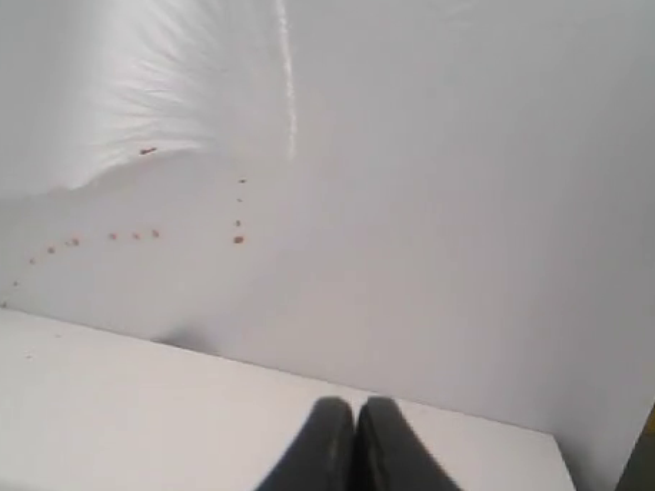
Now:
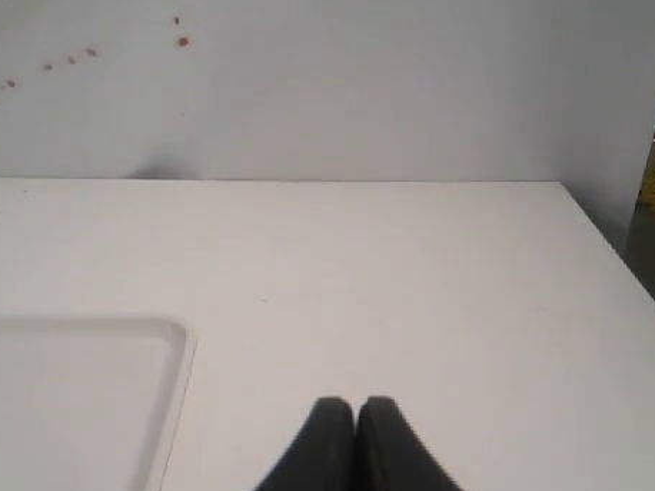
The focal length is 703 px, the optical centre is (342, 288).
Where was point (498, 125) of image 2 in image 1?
[503, 372]
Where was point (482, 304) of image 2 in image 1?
out of view
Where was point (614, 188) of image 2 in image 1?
[602, 458]
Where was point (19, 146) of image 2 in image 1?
[64, 294]
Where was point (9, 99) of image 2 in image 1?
[69, 255]
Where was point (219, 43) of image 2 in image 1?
[269, 249]
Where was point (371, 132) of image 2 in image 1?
[386, 352]
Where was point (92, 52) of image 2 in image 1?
[156, 232]
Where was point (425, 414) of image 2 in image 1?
out of view
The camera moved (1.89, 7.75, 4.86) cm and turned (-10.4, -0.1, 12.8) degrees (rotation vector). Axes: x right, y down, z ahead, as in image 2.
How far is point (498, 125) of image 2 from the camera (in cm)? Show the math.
Match in image 1: (503, 372)
Lens distortion: small
With the camera's turn undone = (503, 372) rotated by (10.4, 0.1, -12.8) degrees = (505, 207)
Parallax in y = 207 − 125 = 82 px
Pixels from centre = 207 − 288 = -81 px
Depth = (focal length × move down − pixels from centre × move ahead) / parallax = (703 × 7.75 − (-81) × 4.86) / 82 = (5448.25 − (-393.66)) / 82 = 5841.91 / 82 = 71.2 cm
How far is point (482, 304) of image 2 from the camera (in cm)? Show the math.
Match in image 1: out of view, so can't triangulate
Estimated depth ≈ 53.5 cm
